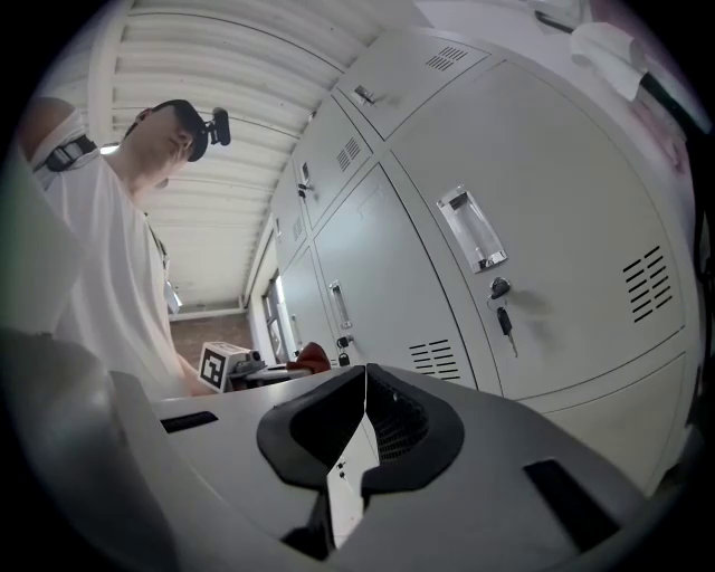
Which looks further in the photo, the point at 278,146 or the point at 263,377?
the point at 278,146

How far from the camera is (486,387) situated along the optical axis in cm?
16.2

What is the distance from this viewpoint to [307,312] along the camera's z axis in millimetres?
490

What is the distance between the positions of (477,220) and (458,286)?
8.2cm

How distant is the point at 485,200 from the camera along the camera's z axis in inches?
6.21

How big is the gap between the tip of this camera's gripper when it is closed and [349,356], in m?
0.275

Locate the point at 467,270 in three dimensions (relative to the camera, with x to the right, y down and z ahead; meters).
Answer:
(0.126, -0.015, 0.181)

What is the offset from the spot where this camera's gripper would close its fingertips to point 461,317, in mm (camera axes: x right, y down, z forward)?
(131, -11, 82)

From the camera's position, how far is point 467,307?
183 mm

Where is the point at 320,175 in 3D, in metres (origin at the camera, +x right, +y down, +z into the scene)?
(-0.115, -0.303, 0.421)

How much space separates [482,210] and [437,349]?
0.608 feet

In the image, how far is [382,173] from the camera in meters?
0.266

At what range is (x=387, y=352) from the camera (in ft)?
0.913

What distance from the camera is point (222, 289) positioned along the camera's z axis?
3501mm

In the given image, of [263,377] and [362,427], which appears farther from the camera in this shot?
[362,427]

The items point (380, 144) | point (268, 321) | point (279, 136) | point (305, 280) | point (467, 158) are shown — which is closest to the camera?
point (467, 158)

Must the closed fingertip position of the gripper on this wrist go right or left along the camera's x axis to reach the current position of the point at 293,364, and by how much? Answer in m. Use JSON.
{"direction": "left", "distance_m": 0.099}

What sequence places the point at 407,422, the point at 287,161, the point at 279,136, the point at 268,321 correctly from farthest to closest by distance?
the point at 268,321
the point at 287,161
the point at 279,136
the point at 407,422

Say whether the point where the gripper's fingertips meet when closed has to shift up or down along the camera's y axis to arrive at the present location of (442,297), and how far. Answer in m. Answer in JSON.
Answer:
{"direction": "up", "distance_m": 0.035}

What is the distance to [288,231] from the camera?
586 mm

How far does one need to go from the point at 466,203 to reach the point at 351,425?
243 millimetres

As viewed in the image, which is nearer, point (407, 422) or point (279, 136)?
point (407, 422)

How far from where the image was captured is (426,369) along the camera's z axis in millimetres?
225

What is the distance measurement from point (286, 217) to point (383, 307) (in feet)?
1.827

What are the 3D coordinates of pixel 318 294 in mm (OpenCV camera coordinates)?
(-110, 28, 435)

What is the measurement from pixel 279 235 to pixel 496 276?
74.1 cm

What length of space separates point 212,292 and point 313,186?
4.588 m
